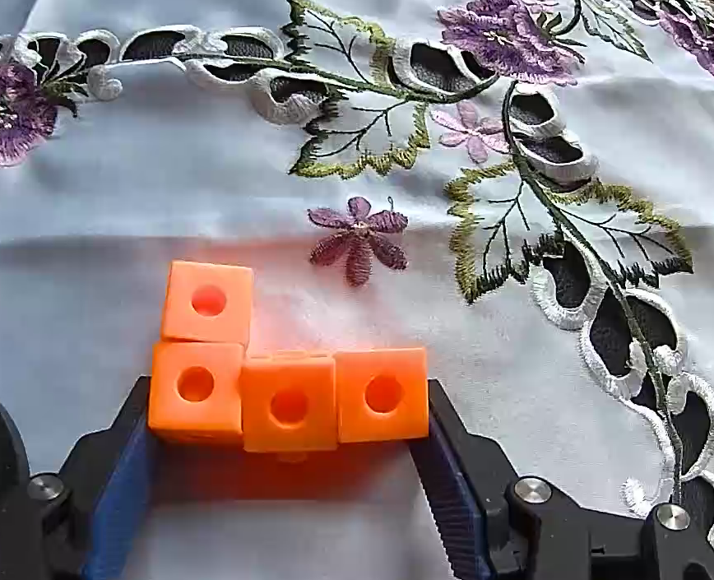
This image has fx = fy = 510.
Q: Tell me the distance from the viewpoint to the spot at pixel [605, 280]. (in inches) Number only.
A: 5.7
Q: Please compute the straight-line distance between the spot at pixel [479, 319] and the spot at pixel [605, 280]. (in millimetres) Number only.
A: 47
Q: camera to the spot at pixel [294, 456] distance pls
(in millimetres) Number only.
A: 111
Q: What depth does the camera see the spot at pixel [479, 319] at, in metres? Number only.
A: 0.136
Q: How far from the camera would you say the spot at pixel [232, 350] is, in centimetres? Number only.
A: 10.3
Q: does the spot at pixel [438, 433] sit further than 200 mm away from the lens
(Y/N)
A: N.
